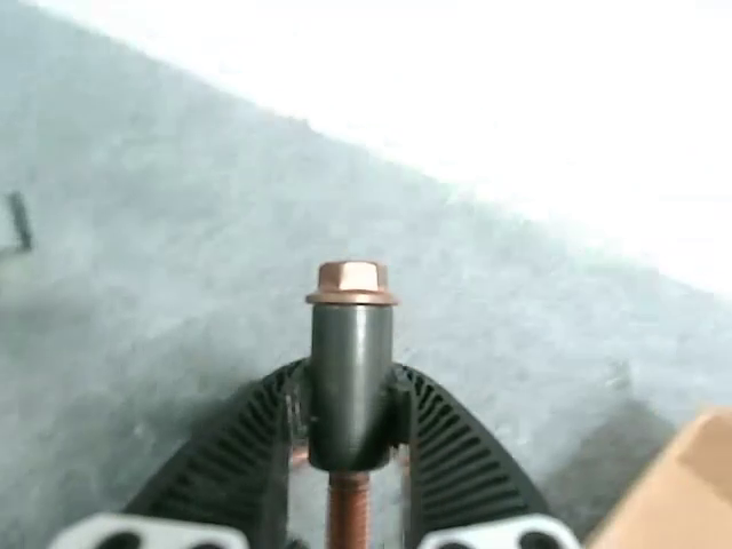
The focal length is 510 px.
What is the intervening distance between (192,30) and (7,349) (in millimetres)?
355

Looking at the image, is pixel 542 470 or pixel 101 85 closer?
pixel 542 470

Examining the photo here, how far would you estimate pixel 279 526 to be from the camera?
0.084 meters

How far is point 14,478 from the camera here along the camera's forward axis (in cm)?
19.6

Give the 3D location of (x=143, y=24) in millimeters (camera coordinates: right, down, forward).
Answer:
(-226, -239, 495)

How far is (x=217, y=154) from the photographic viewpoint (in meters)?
0.402

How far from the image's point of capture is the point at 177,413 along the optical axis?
23.2 centimetres

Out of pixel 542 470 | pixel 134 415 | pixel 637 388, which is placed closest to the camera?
pixel 134 415

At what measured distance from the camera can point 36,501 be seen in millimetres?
192

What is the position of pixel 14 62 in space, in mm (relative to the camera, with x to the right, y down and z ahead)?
(-315, -183, 441)

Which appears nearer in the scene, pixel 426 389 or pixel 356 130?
pixel 426 389

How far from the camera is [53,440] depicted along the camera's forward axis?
0.689 ft

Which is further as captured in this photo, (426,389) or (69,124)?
(69,124)

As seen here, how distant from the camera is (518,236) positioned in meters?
0.412

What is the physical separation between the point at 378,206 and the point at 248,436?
0.319 m

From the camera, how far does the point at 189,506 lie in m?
0.076

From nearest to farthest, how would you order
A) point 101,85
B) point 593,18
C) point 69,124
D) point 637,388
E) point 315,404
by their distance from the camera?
1. point 315,404
2. point 637,388
3. point 593,18
4. point 69,124
5. point 101,85

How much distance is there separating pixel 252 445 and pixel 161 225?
10.58 inches

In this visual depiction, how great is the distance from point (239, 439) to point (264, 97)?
443 mm

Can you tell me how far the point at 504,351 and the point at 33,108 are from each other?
39.0 cm

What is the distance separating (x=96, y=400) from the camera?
227 mm

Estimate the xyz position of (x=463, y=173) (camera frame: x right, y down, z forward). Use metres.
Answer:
(0.072, -0.087, 0.443)

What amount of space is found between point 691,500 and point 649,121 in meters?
0.253
